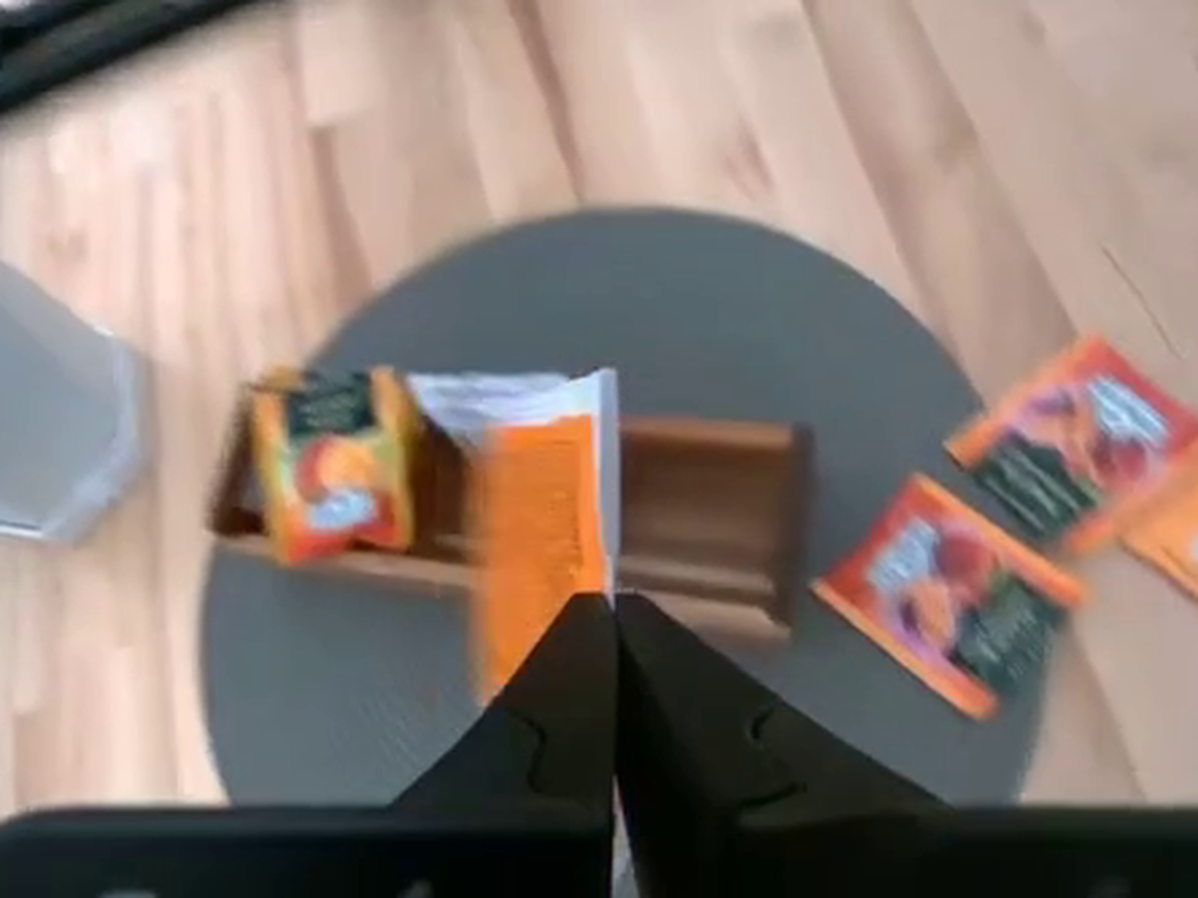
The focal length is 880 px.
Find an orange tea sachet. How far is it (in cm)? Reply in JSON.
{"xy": [948, 591], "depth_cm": 33.9}
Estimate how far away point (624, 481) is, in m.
0.380
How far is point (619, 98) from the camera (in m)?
0.460
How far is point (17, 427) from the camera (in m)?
0.401
